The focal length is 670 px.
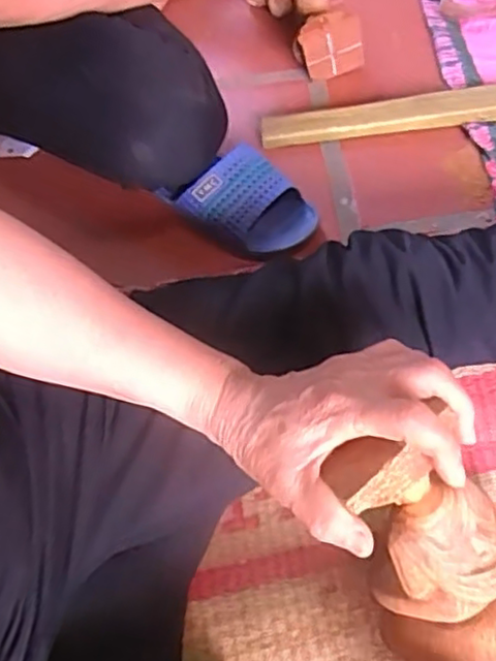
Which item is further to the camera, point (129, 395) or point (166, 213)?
point (166, 213)

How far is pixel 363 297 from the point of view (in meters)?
0.471

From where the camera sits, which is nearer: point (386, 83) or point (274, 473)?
point (274, 473)

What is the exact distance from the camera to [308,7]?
719 mm

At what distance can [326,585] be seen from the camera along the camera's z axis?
1.661 ft

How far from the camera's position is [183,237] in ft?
2.179

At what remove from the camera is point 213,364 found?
0.410m

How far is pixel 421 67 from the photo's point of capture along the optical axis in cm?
73.2

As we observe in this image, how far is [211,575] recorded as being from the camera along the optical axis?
0.522 meters

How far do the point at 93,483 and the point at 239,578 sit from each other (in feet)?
0.462

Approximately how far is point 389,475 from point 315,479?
0.124 ft

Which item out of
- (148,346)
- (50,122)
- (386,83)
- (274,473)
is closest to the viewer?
(274,473)

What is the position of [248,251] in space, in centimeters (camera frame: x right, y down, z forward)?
(0.2, -7.6, 62.8)

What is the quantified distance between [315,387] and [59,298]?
0.151 metres

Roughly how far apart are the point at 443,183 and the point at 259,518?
37.1 cm

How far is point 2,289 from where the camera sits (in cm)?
38.5

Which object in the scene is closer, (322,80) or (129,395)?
(129,395)

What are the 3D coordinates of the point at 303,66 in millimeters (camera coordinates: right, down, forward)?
(65, -310, 752)

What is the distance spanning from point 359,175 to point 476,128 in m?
0.137

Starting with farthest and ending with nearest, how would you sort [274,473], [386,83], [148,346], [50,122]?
[386,83], [50,122], [148,346], [274,473]

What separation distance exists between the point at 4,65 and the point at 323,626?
0.548 m

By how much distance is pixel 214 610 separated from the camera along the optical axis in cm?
50.8

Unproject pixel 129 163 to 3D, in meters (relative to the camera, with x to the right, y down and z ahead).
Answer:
(-0.102, -0.150, 0.597)
